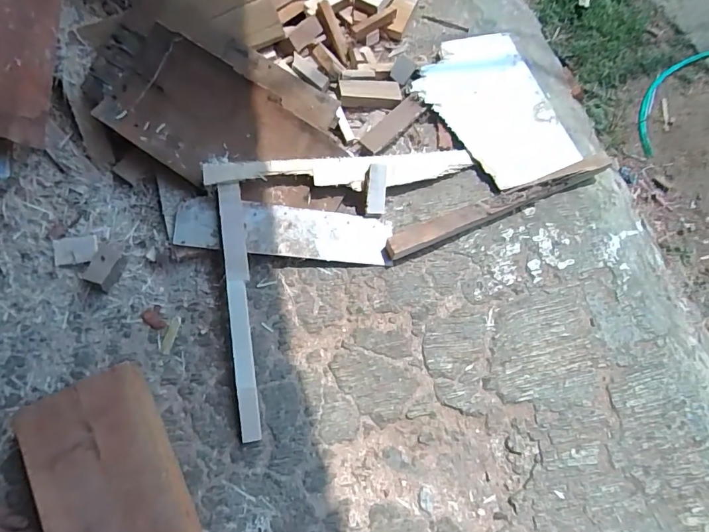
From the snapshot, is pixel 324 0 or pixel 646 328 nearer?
pixel 646 328

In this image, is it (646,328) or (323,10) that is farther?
(323,10)

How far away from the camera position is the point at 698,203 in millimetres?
966

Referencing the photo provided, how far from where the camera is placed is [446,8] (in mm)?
968

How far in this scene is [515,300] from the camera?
0.76m

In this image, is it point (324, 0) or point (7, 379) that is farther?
point (324, 0)

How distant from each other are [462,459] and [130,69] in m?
0.80

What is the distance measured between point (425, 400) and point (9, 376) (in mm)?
613

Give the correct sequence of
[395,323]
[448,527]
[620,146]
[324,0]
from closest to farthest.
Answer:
[448,527] → [395,323] → [324,0] → [620,146]

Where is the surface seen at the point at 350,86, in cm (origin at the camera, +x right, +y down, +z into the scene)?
(-0.7, -32.7, 84.0)

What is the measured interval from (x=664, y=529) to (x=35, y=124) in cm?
108.7

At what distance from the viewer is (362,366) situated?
71.4 centimetres

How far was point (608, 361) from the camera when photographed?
72.1 centimetres

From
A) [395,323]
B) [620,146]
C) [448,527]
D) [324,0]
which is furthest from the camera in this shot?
[620,146]

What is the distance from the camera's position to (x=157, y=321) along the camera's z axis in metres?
0.72

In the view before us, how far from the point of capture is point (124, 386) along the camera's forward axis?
0.61 m

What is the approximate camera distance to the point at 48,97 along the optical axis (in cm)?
72.4

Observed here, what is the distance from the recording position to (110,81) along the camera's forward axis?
2.447 feet

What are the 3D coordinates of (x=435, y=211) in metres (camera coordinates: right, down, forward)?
(0.142, -0.094, 0.804)

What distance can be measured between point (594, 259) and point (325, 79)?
566 millimetres

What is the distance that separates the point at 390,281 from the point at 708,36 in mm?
1051

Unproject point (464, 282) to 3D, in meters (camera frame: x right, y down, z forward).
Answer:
(0.182, 0.027, 0.765)

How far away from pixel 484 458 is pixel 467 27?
827 mm
